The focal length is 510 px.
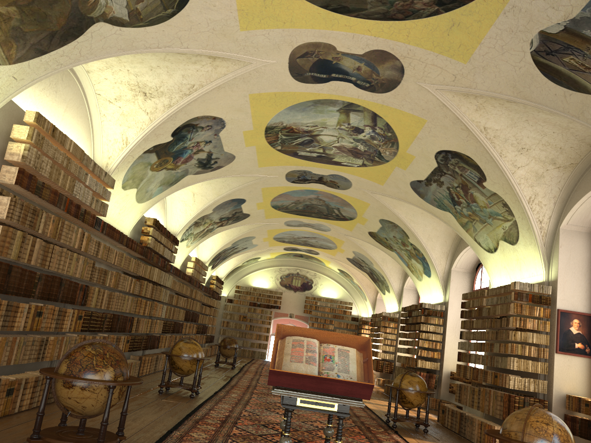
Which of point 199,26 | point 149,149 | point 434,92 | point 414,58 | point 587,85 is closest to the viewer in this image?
point 587,85

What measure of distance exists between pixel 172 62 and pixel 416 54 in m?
4.90

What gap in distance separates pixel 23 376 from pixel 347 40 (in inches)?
326

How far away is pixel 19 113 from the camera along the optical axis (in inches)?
351

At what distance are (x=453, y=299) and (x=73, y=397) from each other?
16.0m

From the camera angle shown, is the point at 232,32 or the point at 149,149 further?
the point at 149,149

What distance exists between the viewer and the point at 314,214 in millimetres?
23703

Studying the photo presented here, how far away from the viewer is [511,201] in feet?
41.0

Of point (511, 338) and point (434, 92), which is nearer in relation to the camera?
point (434, 92)

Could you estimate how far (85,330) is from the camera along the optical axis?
11565 mm

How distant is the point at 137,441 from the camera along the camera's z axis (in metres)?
7.57

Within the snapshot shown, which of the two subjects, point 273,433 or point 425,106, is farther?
point 425,106

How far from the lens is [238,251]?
31.0 meters

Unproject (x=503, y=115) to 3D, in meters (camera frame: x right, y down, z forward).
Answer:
(4.36, -2.44, 10.73)

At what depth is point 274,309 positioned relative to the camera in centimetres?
3698

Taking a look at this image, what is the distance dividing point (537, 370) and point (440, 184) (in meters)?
5.65

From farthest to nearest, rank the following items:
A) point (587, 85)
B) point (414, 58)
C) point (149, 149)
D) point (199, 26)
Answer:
1. point (149, 149)
2. point (414, 58)
3. point (199, 26)
4. point (587, 85)

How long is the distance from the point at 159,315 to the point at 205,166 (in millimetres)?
6017

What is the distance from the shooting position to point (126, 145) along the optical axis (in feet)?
39.7

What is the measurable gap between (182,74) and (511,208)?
844 cm

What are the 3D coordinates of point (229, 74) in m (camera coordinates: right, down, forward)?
(-1.41, -3.37, 10.94)

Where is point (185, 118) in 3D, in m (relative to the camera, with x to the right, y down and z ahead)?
(-2.64, -2.72, 12.29)

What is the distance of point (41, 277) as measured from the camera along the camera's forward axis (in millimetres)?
9192
